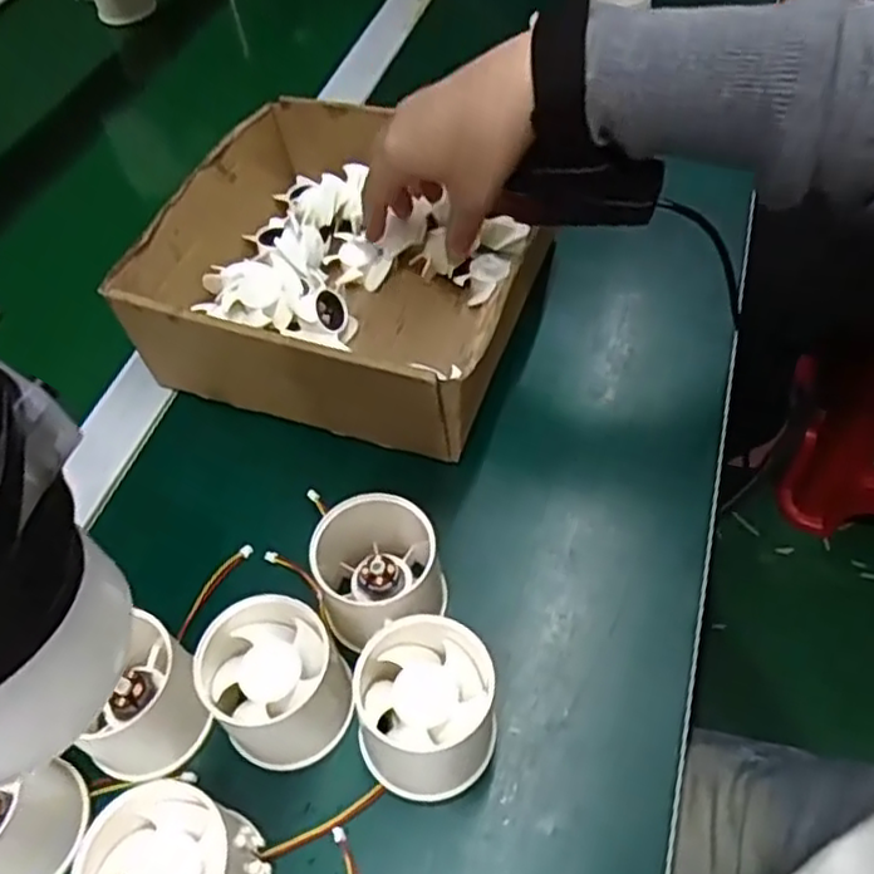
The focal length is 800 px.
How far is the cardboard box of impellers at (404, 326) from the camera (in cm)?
46.1
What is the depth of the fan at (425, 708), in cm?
31.3
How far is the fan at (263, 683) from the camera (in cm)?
32.2
